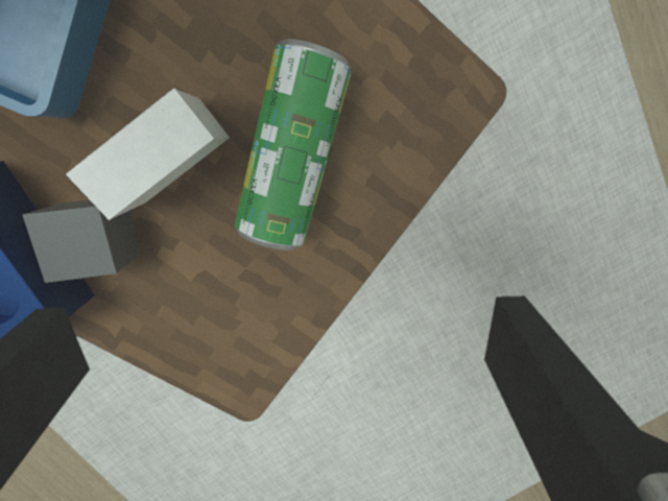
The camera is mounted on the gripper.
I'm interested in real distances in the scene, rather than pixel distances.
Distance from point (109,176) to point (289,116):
11.5 cm
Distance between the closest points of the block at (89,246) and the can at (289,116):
8.2 cm
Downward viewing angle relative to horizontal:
73°
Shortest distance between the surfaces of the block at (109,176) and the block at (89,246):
0.8 cm
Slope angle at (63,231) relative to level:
0°
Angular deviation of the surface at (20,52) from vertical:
90°
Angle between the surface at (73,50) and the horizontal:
90°
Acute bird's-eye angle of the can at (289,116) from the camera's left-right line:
74°
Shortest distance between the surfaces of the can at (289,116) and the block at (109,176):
2.0 cm
